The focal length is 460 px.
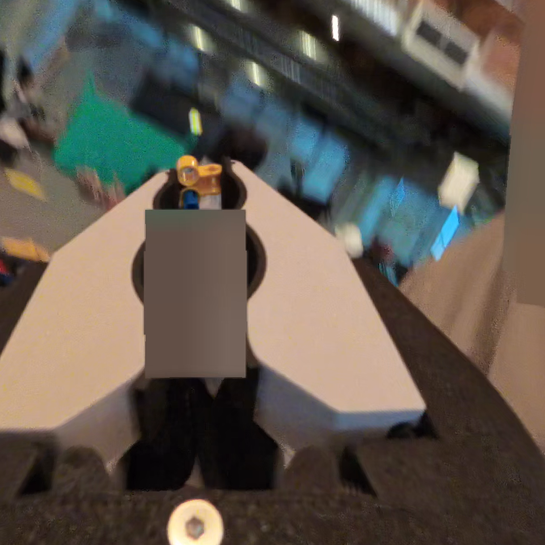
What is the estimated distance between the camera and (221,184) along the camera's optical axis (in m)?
0.13

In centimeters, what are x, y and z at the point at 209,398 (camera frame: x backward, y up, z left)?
(-28.0, -7.2, 4.1)

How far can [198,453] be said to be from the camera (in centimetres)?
29.5

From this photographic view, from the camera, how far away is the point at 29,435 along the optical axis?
6.2cm

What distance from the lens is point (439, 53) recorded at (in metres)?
3.92

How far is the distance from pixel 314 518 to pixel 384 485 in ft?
0.04

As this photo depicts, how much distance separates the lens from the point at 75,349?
0.240 ft

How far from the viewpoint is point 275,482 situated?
31.0 cm

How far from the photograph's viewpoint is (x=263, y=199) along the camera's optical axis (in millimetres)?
114

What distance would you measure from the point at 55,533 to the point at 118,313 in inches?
1.44

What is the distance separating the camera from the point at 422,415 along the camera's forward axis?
7.3cm

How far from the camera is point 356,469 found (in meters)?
0.07

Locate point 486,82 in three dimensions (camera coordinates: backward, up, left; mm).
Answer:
(-4120, 1692, -1809)

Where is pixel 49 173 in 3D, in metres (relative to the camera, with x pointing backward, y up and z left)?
(-1.067, 0.253, 0.576)
